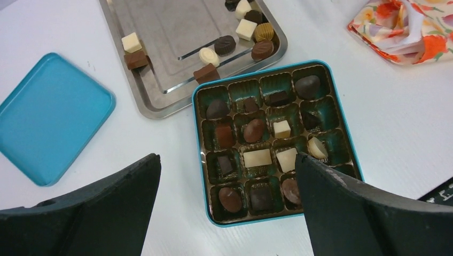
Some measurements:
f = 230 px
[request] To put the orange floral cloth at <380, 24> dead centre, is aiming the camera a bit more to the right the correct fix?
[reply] Yes
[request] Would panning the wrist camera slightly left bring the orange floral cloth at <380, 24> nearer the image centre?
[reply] No
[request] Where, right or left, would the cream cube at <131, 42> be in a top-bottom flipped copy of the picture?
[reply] Left
